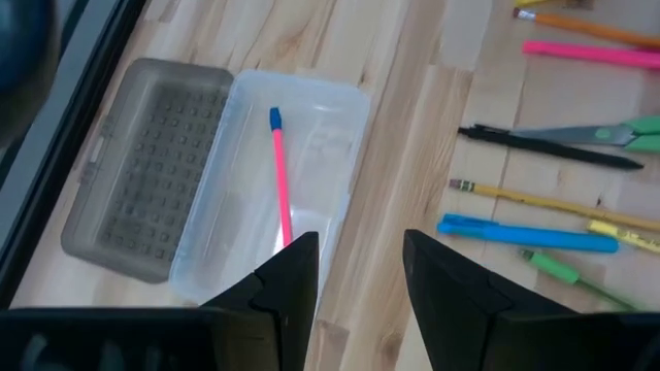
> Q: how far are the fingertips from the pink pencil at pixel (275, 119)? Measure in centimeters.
24.6 cm
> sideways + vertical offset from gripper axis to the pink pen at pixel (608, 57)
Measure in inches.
right: 9.1 in / up: 2.6 in
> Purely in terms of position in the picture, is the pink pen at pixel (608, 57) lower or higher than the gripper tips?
higher
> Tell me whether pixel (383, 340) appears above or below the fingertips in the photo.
below
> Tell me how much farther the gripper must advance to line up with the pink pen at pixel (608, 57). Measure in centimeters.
21.4 cm
